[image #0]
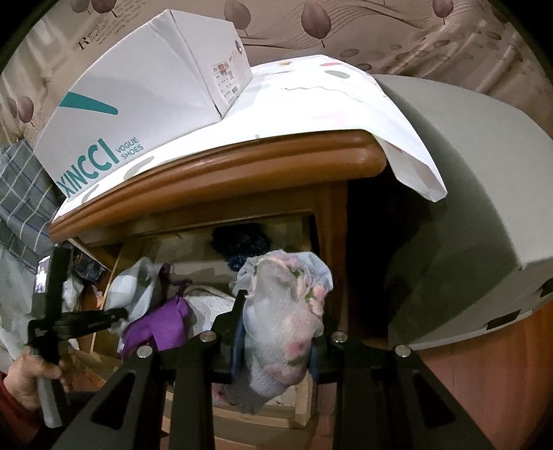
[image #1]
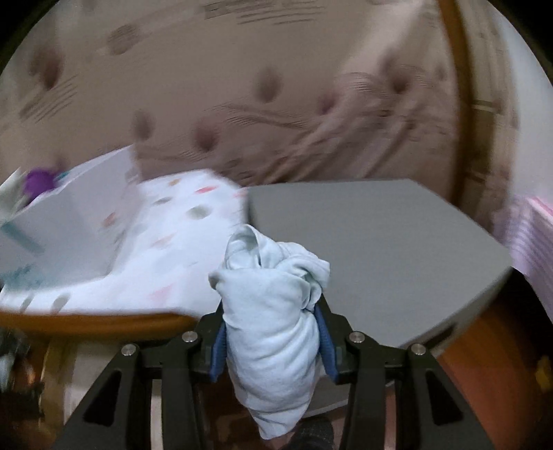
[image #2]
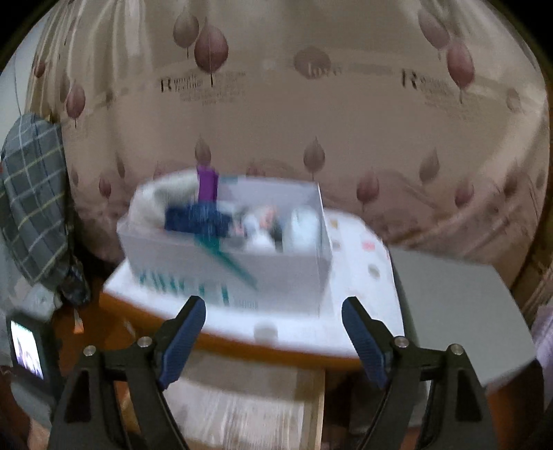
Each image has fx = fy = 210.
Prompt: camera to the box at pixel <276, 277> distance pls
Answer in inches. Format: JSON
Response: {"result_in": 9.5}

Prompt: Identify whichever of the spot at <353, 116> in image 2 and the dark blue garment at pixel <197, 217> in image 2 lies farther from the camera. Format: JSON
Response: {"result": "spot at <353, 116> in image 2"}

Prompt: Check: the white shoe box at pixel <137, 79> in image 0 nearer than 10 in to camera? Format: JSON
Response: {"result": true}

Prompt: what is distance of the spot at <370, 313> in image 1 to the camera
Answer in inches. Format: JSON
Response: {"result_in": 7.1}

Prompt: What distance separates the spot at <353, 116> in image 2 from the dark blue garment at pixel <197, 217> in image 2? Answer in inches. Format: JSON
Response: {"result_in": 15.1}

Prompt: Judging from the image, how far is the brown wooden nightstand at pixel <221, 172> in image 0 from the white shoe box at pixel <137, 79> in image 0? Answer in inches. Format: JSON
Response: {"result_in": 4.6}

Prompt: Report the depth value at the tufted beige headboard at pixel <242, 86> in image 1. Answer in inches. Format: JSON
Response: {"result_in": 13.9}

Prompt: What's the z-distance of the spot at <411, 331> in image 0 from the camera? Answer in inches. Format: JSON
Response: {"result_in": 8.9}

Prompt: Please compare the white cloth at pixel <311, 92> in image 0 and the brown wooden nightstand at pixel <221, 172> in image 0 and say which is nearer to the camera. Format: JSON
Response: {"result": "brown wooden nightstand"}

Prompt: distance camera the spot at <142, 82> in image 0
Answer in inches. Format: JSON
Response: {"result_in": 4.3}

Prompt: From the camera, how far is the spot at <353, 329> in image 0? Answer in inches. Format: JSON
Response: {"result_in": 17.6}

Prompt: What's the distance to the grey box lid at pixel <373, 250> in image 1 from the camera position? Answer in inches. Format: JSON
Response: {"result_in": 10.2}

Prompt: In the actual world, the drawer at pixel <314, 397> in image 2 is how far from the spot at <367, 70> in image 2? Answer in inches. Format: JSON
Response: {"result_in": 26.5}

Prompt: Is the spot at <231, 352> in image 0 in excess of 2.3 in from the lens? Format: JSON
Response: {"result": true}

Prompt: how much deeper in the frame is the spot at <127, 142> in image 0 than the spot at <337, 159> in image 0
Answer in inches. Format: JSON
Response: {"result_in": 2.0}

